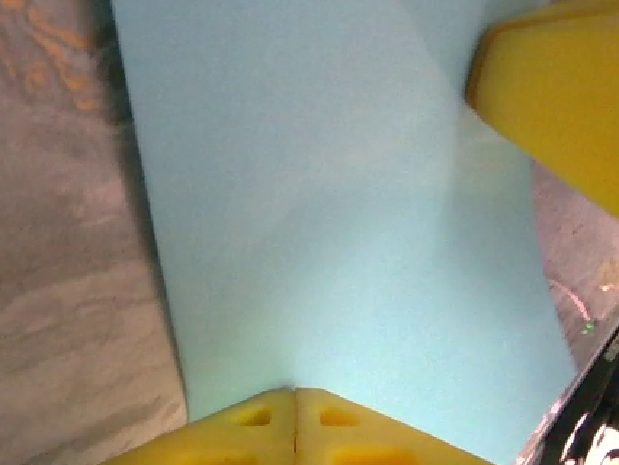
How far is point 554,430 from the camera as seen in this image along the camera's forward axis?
34.0 centimetres

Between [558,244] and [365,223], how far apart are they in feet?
0.413

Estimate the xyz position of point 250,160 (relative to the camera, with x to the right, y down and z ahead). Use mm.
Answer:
(-7, -8, 67)

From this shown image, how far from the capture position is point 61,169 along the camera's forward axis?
0.050m

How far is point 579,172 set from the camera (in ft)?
0.298

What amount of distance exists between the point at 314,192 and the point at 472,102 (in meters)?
0.040

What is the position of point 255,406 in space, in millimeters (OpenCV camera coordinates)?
(-8, 25, 84)

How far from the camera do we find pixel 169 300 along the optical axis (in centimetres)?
6.6

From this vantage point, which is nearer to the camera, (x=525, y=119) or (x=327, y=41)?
(x=327, y=41)

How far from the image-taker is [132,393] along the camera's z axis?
0.067m

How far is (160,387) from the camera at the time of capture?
70 mm

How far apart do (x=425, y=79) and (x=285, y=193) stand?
0.109 ft

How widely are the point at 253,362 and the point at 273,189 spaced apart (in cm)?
2.6

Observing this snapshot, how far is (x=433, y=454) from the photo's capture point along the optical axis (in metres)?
0.071

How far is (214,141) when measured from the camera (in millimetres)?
61

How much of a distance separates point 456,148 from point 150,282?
6.7cm

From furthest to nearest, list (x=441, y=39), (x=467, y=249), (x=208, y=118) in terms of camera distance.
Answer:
(x=467, y=249), (x=441, y=39), (x=208, y=118)

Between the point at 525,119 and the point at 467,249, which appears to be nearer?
the point at 525,119

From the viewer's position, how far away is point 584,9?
96 millimetres

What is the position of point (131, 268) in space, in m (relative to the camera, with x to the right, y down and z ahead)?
(-0.019, 0.004, 0.060)

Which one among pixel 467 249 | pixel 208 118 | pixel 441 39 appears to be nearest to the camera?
pixel 208 118

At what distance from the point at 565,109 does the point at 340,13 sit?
0.042m

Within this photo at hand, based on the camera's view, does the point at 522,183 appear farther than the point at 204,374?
Yes
